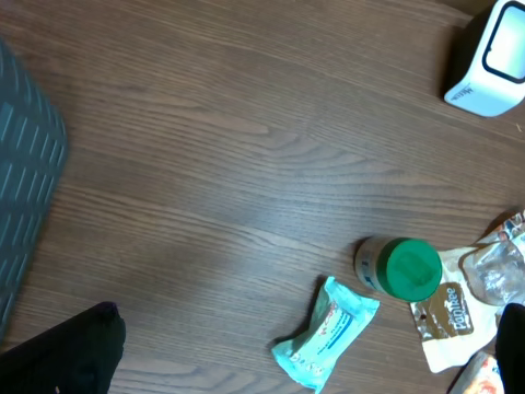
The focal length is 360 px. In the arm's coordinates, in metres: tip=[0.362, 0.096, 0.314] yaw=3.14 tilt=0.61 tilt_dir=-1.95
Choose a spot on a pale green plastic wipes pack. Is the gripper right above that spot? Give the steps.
Pale green plastic wipes pack: at (306, 355)
Going straight down, the gripper lands at: (225, 254)
Offset right in the picture ≈ 0.088 m
Offset up in the picture ≈ -0.107 m
Picture right, in the arm's axes = (cos(yaw), sin(yaw)) = (cos(3.14), sin(3.14)) = (-1.000, 0.002)
Picture up, in the arm's axes = (-sin(yaw), cos(yaw)) = (-0.002, -1.000)
Move = offset right × picture right + offset up × picture up = 0.088 × (-1.000, 0.002) + (-0.107) × (-0.002, -1.000) = (-0.088, 0.107) m
Target = tip + move = (0.362, 0.096) + (-0.088, 0.107) = (0.274, 0.203) m
Length of the move = √((-0.088)² + 0.107²) = 0.139 m
Lined up (within 0.02 m)? 0.139 ≥ 0.02, so no
